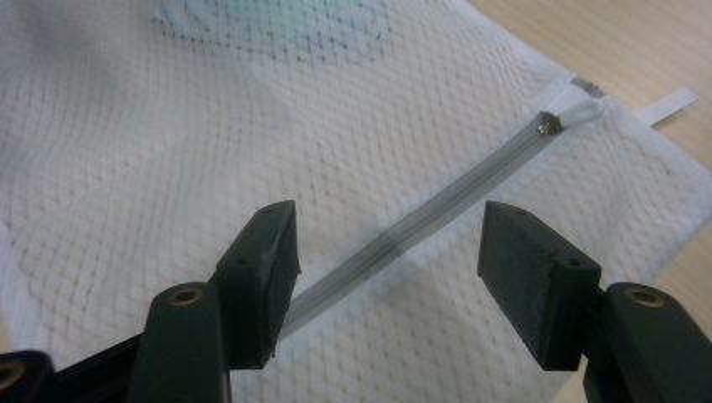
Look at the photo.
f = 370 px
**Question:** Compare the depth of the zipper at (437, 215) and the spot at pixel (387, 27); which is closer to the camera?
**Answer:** zipper at (437, 215)

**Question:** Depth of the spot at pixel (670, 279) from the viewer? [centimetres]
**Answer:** 15.6

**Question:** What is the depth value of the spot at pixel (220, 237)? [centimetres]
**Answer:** 16.3

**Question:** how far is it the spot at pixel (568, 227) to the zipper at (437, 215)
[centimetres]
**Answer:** 6.0

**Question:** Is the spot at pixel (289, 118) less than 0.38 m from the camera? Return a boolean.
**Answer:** True

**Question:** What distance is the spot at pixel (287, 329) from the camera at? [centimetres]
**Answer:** 14.6

